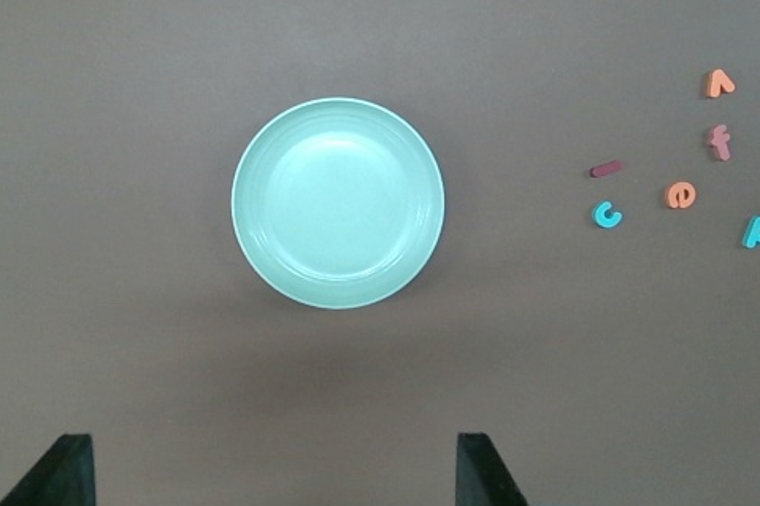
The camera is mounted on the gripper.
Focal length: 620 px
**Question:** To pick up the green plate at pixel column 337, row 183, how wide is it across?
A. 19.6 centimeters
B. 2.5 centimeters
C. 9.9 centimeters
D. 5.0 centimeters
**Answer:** A

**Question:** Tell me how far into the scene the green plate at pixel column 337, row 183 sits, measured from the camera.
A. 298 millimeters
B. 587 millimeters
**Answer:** B

